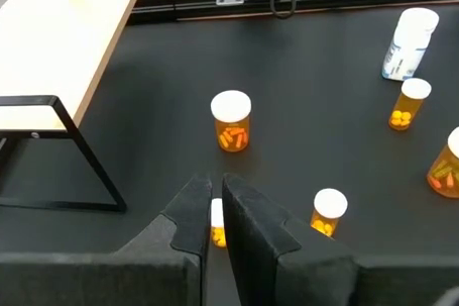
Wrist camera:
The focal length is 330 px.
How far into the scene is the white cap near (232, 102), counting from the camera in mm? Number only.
377
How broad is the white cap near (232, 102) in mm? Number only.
44
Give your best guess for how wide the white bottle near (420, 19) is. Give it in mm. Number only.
41
